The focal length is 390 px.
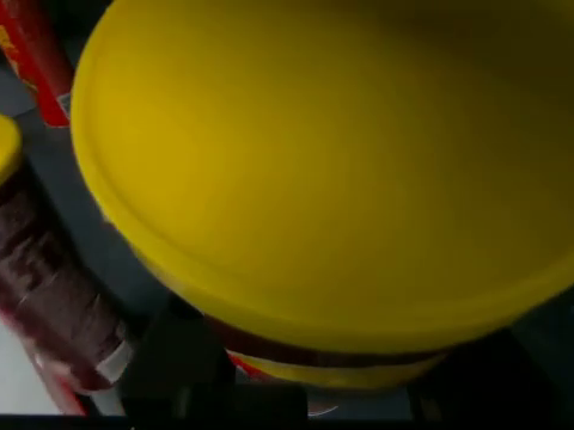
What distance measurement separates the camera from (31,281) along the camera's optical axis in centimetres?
17.9

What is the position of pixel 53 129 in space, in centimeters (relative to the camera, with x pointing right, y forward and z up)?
(-31.0, 51.6, 11.3)

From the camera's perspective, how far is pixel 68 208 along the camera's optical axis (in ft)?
1.374

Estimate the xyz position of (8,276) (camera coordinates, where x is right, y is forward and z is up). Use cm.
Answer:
(-12.1, 16.9, -2.7)

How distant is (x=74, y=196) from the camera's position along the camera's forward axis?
0.431 m

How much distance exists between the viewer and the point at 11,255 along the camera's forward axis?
164 millimetres

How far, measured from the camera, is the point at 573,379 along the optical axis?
29.0 centimetres

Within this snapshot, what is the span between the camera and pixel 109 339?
0.789 ft

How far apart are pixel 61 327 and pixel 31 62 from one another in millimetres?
355

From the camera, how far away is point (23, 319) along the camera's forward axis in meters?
0.192

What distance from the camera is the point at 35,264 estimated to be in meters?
0.177

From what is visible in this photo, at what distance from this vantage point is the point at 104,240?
1.271 ft

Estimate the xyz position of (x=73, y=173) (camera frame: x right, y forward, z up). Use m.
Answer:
(-0.250, 0.457, 0.048)

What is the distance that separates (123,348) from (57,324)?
0.059m

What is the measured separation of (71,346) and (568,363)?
1.123ft
